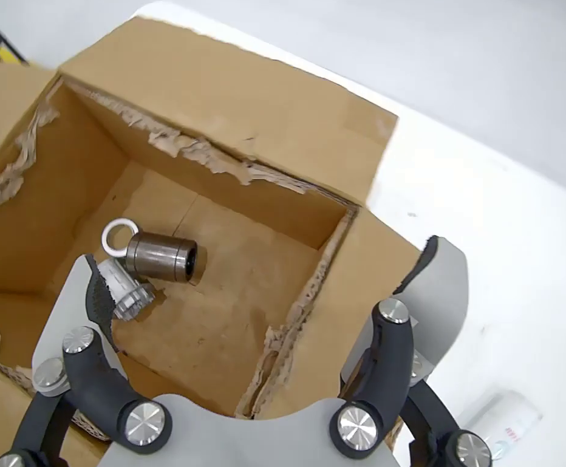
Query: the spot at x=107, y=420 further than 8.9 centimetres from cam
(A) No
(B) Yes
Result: A
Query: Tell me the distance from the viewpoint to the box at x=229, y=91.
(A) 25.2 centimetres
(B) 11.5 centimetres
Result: A
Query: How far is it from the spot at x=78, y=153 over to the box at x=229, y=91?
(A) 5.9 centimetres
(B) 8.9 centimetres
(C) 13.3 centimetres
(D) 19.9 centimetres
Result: D
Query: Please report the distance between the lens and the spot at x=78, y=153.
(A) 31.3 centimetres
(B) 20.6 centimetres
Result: A
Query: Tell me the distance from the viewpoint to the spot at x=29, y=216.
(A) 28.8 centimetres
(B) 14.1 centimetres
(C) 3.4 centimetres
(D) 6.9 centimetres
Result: A
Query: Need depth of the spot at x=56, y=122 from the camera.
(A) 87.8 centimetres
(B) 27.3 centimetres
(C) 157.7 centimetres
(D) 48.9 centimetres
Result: B
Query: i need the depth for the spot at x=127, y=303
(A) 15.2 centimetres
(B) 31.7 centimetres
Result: B
